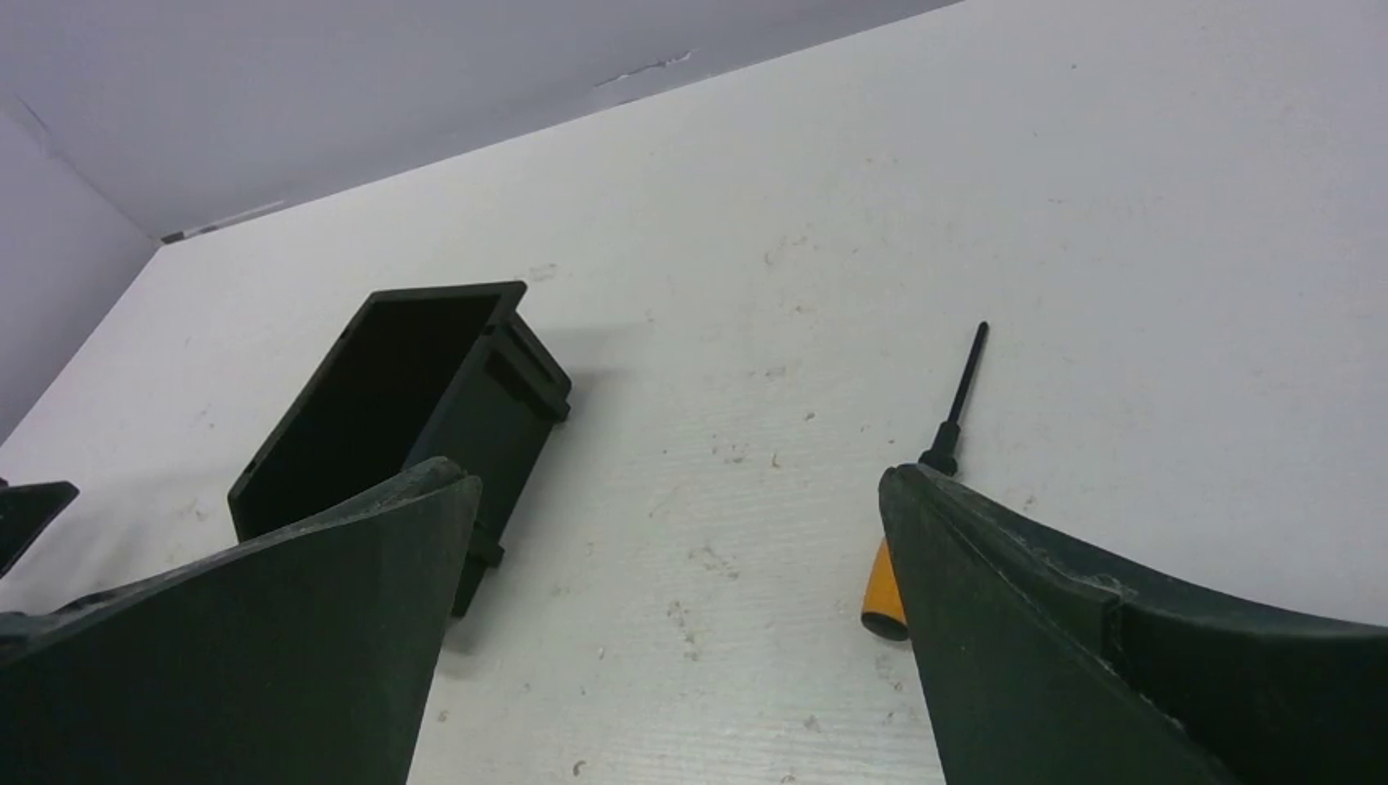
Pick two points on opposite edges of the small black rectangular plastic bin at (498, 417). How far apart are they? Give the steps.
Physical size ≈ 13.0 cm
Edge pixels: (310, 378), (527, 478)
Apparent size = √((527 - 310)² + (478 - 378)²) = 239 px
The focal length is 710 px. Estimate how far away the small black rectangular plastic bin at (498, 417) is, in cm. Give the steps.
Distance = focal length × physical size / apparent size = 710 × 13.0 / 239 = 38.6 cm
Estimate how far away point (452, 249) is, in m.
0.57
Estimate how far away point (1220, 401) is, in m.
0.27
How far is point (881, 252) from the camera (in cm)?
39.2
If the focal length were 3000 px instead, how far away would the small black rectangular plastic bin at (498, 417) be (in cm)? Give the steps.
Distance = focal length × physical size / apparent size = 3000 × 13.0 / 239 = 163.2 cm
